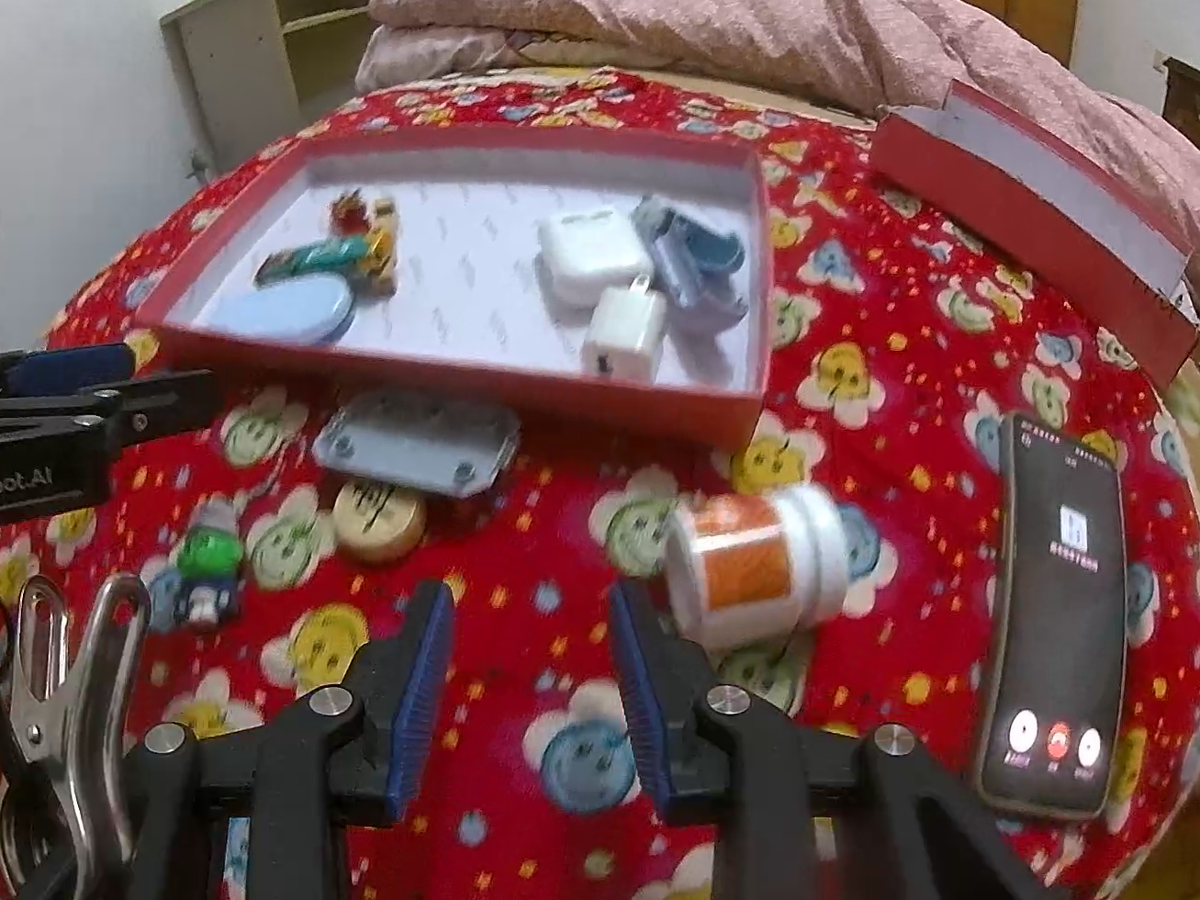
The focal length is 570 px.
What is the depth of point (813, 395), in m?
0.198
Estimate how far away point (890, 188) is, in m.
0.325
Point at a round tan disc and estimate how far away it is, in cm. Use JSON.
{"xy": [380, 519], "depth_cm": 17.6}
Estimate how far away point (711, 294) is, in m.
0.225
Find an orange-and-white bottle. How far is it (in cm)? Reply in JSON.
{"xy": [755, 563], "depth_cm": 12.9}
